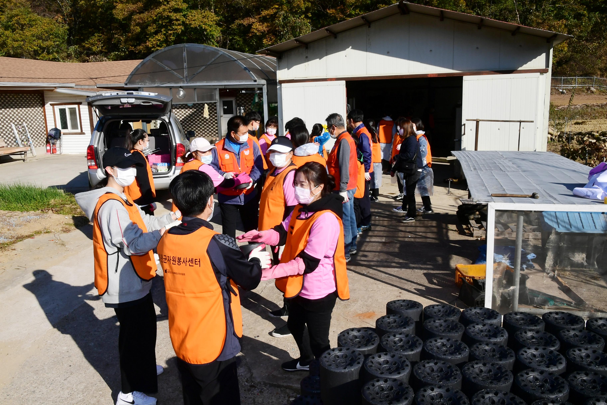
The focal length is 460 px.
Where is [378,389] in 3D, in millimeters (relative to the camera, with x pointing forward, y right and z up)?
(2221, 364, -908)

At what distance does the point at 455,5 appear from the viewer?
26797 mm

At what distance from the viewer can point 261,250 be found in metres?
2.87

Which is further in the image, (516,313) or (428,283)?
(428,283)

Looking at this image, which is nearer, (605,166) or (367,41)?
(605,166)

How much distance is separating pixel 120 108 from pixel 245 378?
5.94m

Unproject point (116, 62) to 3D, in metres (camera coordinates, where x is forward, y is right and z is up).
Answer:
(27.27, -11.16, 8.39)

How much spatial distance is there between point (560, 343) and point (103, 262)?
291 centimetres

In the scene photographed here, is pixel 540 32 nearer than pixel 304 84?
Yes

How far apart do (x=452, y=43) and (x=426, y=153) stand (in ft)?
14.7

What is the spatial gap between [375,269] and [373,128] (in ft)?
12.6

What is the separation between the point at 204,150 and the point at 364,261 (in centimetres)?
263

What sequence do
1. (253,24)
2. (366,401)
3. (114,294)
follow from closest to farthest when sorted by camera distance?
(366,401) → (114,294) → (253,24)

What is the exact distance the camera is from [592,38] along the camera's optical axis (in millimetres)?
31922

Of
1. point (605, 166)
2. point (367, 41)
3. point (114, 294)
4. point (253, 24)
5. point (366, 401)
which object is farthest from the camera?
point (253, 24)

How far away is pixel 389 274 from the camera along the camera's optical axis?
562 cm

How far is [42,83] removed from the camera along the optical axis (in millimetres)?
18672

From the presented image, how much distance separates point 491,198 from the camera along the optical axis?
3.95 m

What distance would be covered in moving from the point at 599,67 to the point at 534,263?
118 ft

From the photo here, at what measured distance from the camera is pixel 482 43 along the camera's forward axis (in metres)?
10.8

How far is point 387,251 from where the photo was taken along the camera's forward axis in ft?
21.2

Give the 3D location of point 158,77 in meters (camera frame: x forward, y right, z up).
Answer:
(16.08, -5.10, 4.40)

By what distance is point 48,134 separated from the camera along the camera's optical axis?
64.8ft
